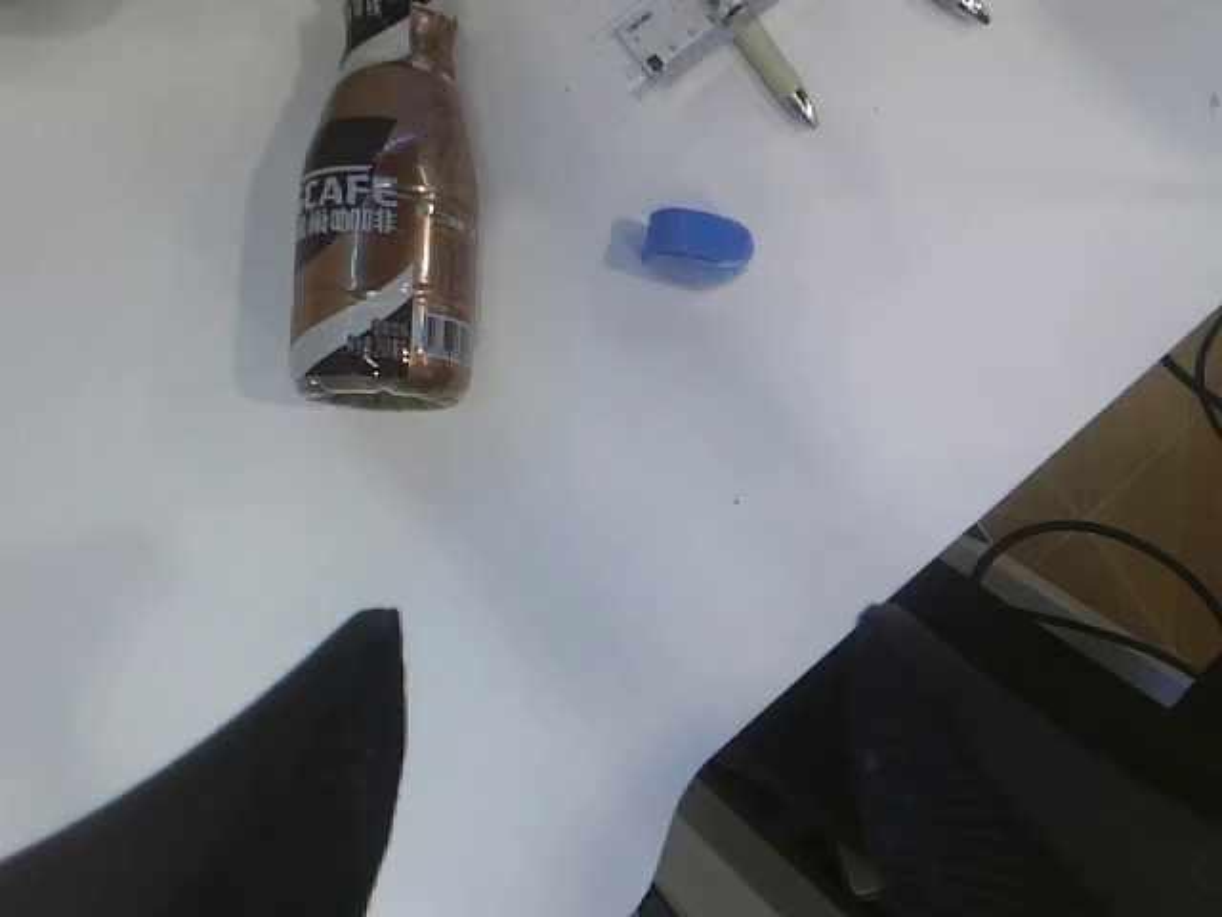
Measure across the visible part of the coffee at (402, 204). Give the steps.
Physical size ~ 5.7 cm
Endpoints: (298, 199), (477, 208)
Size in the image = sqrt((477 - 298)**2 + (208 - 199)**2) = 179 px
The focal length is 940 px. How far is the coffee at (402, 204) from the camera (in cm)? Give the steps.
Depth = focal length * physical size / size in the image = 940 * 5.7 / 179 = 29.9 cm
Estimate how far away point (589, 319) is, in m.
0.36
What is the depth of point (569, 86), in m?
0.37
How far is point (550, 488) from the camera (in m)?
0.35
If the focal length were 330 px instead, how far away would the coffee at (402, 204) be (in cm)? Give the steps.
Depth = focal length * physical size / size in the image = 330 * 5.7 / 179 = 10.5 cm
